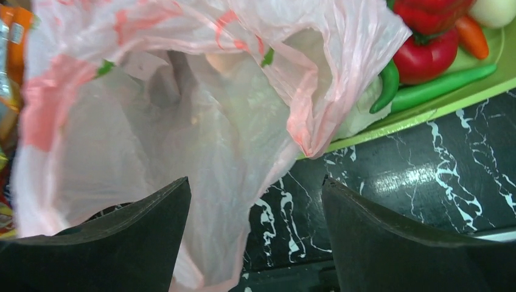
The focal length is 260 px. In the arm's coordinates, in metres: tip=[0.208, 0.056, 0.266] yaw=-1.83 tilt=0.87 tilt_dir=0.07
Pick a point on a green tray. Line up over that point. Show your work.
Green tray: pixel (488, 87)
Where the gripper would land: (290, 164)
Error right in the picture: about 0.177 m
Error up in the picture: about 0.072 m
Picture right, in the arm's axes = (cos(yaw), sin(yaw)) = (cos(-1.83), sin(-1.83)) = (-0.256, -0.967)
Picture up, in the arm's axes = (-sin(yaw), cos(yaw)) = (0.967, -0.256)
Move = error right * picture right + error up * picture up = 0.177 * (-0.256, -0.967) + 0.072 * (0.967, -0.256) = (0.024, -0.190) m
New position = tip + move = (0.208, 0.056) + (0.024, -0.190) = (0.232, -0.134) m
Distance to move = sqrt(0.024^2 + (-0.190)^2) = 0.192 m
Lined up before moving (within 0.02 m)? 0.192 >= 0.02, so no
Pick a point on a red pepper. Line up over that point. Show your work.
Red pepper: pixel (429, 15)
Where the gripper would land: (290, 164)
Error right in the picture: about 0.113 m
Error up in the picture: about 0.130 m
Picture right, in the arm's axes = (cos(yaw), sin(yaw)) = (cos(-1.83), sin(-1.83)) = (-0.256, -0.967)
Picture up, in the arm's axes = (-sin(yaw), cos(yaw)) = (0.967, -0.256)
Move = error right * picture right + error up * picture up = 0.113 * (-0.256, -0.967) + 0.130 * (0.967, -0.256) = (0.097, -0.143) m
New position = tip + move = (0.208, 0.056) + (0.097, -0.143) = (0.305, -0.087) m
Distance to move = sqrt(0.097^2 + (-0.143)^2) = 0.173 m
Lined up before moving (within 0.02 m)? 0.173 >= 0.02, so no
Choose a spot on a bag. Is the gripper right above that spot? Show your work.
Bag: pixel (228, 83)
Where the gripper would land: (290, 164)
Error right in the picture: about -0.090 m
Error up in the picture: about 0.087 m
Picture right, in the arm's axes = (cos(yaw), sin(yaw)) = (cos(-1.83), sin(-1.83)) = (-0.256, -0.967)
Picture up, in the arm's axes = (-sin(yaw), cos(yaw)) = (0.967, -0.256)
Move = error right * picture right + error up * picture up = -0.090 * (-0.256, -0.967) + 0.087 * (0.967, -0.256) = (0.107, 0.065) m
New position = tip + move = (0.208, 0.056) + (0.107, 0.065) = (0.315, 0.121) m
Distance to move = sqrt(0.107^2 + 0.065^2) = 0.125 m
Lined up (within 0.02 m)? 0.125 >= 0.02, so no
